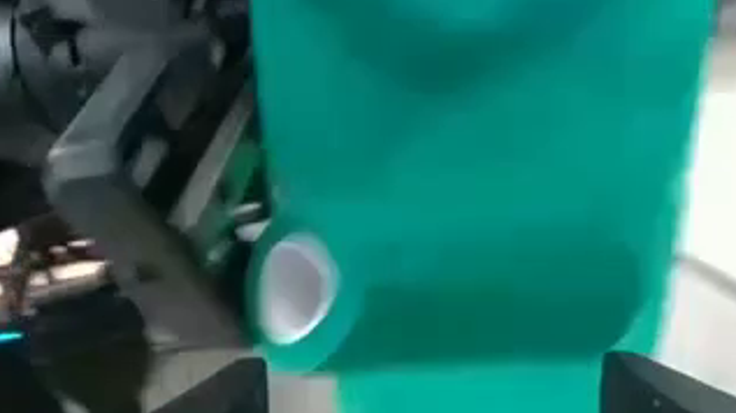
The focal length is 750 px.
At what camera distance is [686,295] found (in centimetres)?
282.2

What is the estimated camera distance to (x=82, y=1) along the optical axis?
192mm

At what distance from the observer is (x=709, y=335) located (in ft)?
8.28

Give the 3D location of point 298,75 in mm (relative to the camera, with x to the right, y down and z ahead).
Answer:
(-14, -26, 155)

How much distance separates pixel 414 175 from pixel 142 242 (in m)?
0.06

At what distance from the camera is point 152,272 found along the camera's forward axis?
5.26 inches

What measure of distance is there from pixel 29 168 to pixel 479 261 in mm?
138

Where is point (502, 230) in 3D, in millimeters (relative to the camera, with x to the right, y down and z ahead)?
(28, 5, 157)

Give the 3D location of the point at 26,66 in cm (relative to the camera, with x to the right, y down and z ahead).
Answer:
(-9.0, -3.7, 20.0)

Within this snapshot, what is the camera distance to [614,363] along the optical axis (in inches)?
3.98

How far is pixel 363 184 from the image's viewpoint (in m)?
0.16

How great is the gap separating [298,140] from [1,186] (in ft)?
0.38

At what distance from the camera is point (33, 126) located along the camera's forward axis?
0.666 ft

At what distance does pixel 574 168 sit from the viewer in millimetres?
156

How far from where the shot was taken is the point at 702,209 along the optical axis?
3.52m

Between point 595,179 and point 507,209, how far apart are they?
0.75 inches

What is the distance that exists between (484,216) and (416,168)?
0.02 meters

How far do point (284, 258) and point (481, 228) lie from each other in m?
0.04
